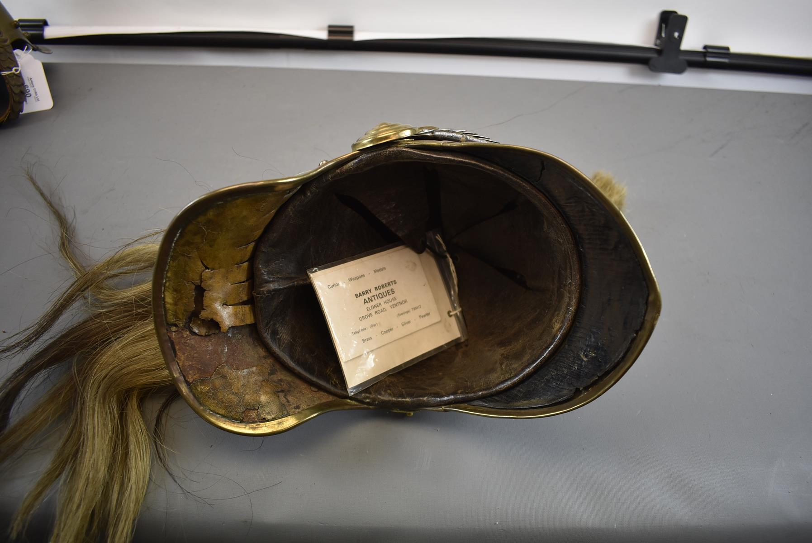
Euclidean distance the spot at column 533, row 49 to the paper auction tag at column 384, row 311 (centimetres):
31.8
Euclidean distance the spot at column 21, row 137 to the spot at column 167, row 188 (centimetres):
14.2
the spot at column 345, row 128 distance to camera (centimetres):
50.7
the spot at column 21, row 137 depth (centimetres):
48.5
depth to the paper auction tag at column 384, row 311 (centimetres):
39.2
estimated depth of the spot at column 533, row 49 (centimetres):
53.5
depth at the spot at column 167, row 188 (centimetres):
47.5
